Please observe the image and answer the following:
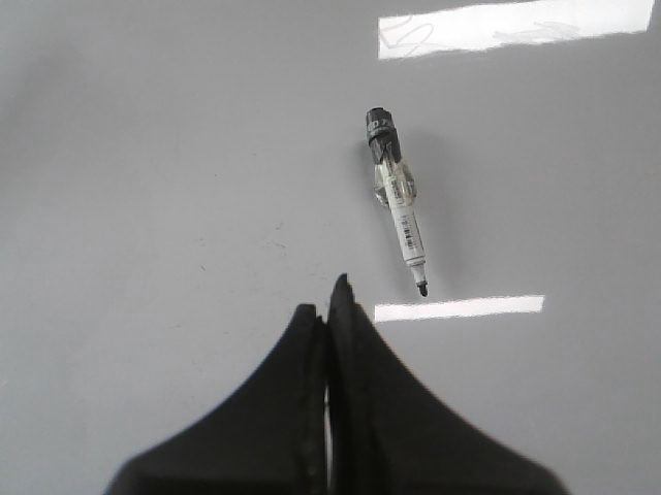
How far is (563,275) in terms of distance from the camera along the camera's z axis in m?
0.361

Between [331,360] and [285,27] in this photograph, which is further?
[285,27]

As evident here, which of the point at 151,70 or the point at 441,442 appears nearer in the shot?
the point at 441,442

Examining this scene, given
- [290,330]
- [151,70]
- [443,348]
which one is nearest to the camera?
[290,330]

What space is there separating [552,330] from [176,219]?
0.279m

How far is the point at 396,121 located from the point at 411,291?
5.19 inches

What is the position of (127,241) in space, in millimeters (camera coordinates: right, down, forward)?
(-149, 13, 373)

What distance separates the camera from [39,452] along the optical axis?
0.341 meters

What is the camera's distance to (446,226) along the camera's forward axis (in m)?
0.371

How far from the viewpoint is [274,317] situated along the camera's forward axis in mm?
358

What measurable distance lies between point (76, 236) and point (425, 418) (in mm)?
361

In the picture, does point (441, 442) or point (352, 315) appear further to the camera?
point (352, 315)

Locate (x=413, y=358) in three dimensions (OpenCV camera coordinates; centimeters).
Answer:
(5.7, 9.2, 35.0)

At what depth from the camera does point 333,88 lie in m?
0.400

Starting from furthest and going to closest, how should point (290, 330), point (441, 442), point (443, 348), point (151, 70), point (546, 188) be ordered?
point (151, 70) → point (546, 188) → point (443, 348) → point (290, 330) → point (441, 442)

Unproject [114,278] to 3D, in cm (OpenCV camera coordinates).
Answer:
(-15.6, 3.9, 36.6)

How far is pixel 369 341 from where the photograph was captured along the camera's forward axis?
10.2 cm

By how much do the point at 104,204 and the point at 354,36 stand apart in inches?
9.23

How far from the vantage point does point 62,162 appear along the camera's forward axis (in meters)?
0.388

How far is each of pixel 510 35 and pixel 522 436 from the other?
300mm

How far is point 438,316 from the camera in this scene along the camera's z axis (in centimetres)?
35.6

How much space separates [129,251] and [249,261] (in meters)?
0.088

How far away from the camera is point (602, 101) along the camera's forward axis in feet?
1.287
